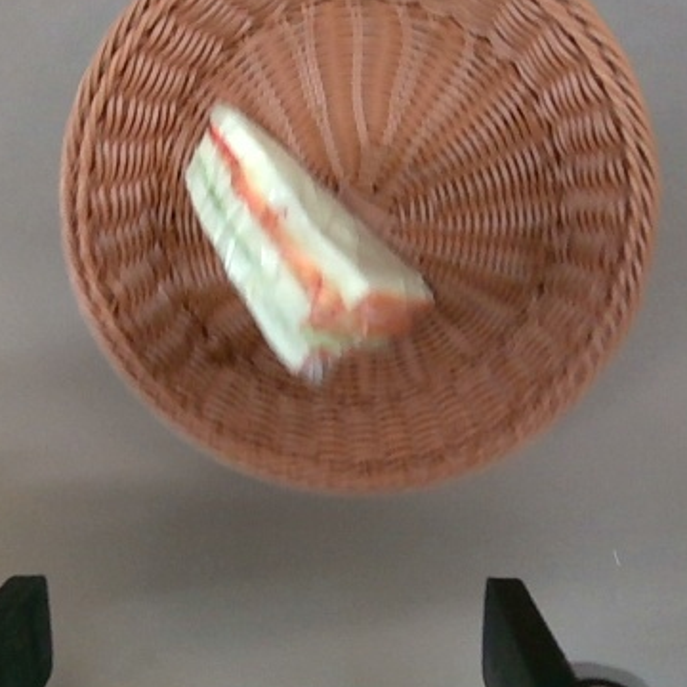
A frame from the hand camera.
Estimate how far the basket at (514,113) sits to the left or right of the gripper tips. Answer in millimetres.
That's 109 millimetres to the right.
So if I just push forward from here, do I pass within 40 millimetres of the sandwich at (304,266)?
no
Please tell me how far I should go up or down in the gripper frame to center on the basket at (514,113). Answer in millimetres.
You'd move 137 millimetres up.
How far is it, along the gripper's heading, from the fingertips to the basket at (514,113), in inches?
It's 9.5 inches.
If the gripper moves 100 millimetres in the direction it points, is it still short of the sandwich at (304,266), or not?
yes
